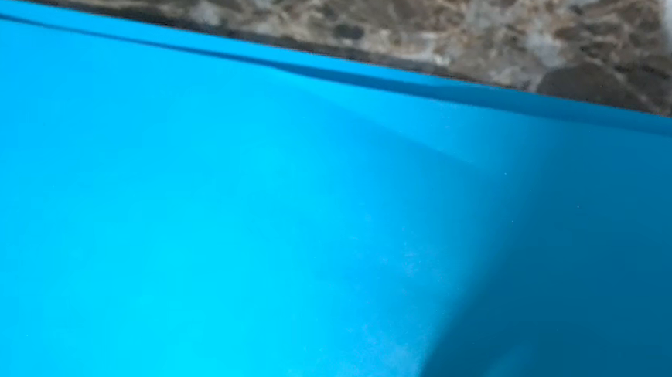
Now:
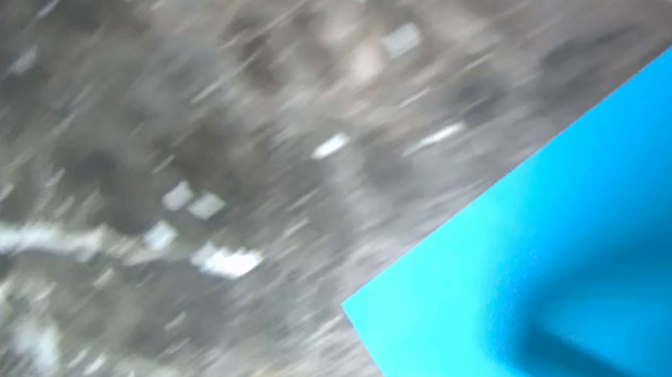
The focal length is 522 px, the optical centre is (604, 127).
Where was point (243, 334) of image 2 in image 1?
out of view
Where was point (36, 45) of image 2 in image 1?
out of view
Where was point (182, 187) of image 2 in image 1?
out of view
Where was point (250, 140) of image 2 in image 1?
out of view
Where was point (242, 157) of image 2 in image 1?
out of view
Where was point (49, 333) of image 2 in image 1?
out of view
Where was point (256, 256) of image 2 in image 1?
out of view
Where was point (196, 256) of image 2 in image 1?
out of view
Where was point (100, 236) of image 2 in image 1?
out of view
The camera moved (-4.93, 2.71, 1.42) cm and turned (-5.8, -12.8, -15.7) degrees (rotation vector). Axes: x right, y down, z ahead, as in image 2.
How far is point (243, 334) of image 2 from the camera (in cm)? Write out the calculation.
Match in image 1: out of view, so can't triangulate
Estimated depth ≈ 13.1 cm
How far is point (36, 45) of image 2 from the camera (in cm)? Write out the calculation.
Match in image 1: out of view, so can't triangulate
Estimated depth ≈ 13.8 cm
